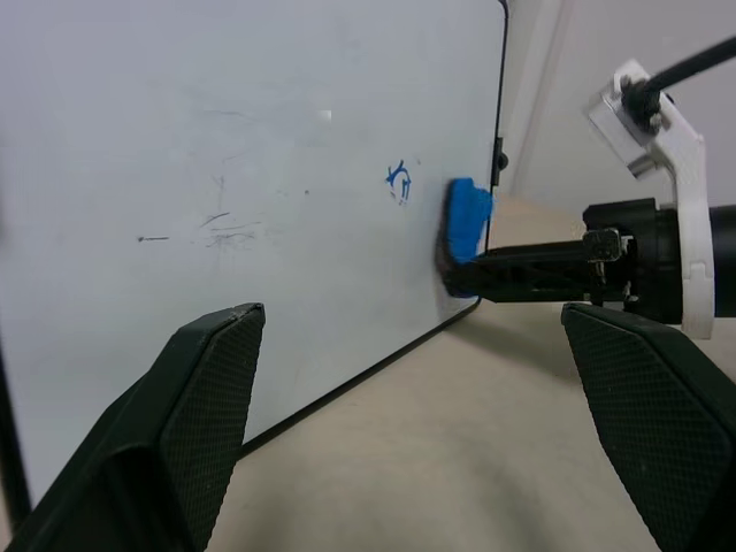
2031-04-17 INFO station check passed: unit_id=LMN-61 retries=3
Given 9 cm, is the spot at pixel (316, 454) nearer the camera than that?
No.
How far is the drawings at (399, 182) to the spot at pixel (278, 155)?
Around 7.5 cm.
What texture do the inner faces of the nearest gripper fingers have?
They have a fine, grid-like texture.
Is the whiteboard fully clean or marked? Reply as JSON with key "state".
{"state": "marked"}
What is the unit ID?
LMN-61
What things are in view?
Whiteboard, eraser, robot arm, gripper fingers, table
